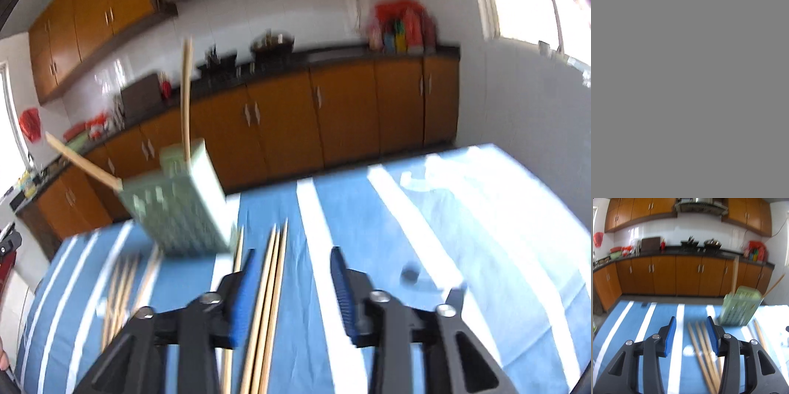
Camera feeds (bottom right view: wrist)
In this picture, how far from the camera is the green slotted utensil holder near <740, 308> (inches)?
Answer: 10.4 in.
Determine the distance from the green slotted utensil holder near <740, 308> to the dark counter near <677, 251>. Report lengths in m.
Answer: 1.306 m.
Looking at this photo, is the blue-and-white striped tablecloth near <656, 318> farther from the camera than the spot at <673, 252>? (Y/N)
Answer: N.
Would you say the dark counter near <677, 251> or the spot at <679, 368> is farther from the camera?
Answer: The dark counter near <677, 251>.
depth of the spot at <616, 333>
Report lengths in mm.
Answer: 235 mm.
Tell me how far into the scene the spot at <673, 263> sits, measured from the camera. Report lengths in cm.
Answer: 125.0 cm.
